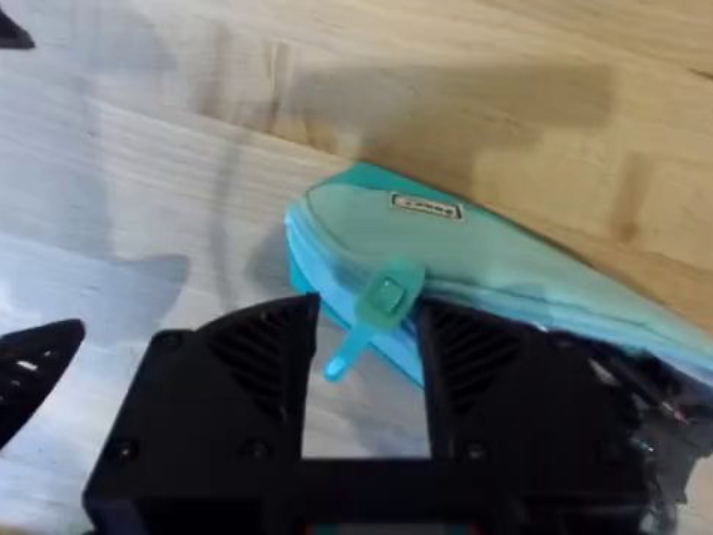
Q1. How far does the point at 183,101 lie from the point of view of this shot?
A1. Its depth is about 11 inches.

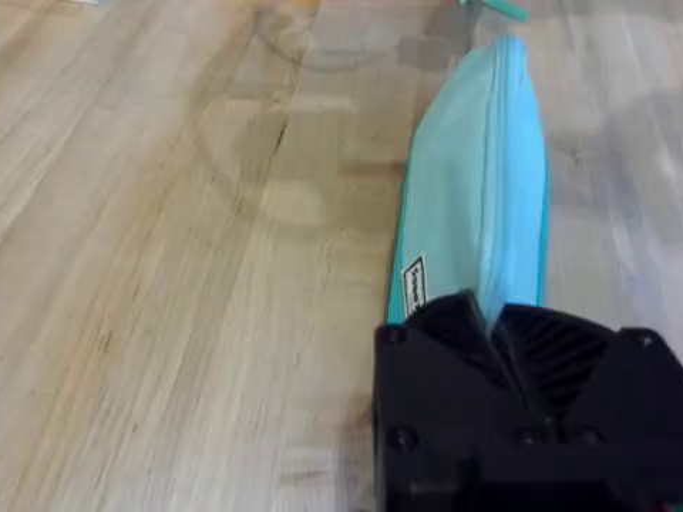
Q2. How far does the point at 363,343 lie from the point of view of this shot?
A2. Its depth is about 11 inches.

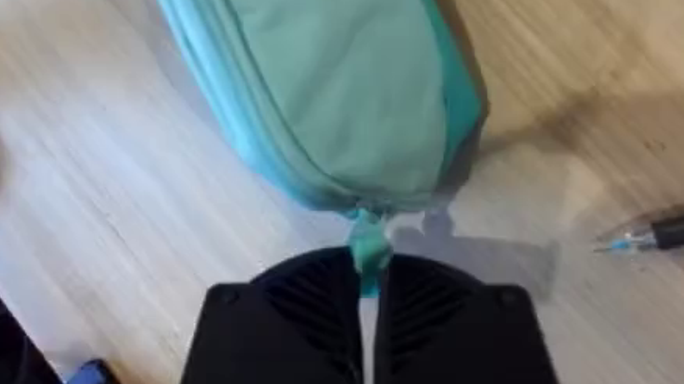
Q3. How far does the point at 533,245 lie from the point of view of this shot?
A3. Its depth is about 9 inches.

